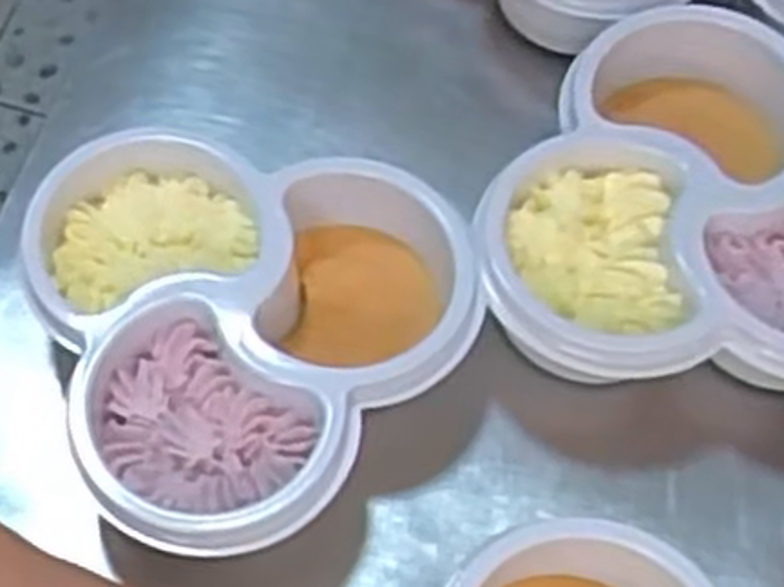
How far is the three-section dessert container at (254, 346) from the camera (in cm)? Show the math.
Opposite edges: (27, 298), (486, 298)
Real size ≈ 14.5 cm
Apparent size = 486 - 27 = 459 px
Focal length ≈ 1270 px
Depth = focal length × real size / apparent size = 1270 × 14.5 / 459 = 40.1 cm
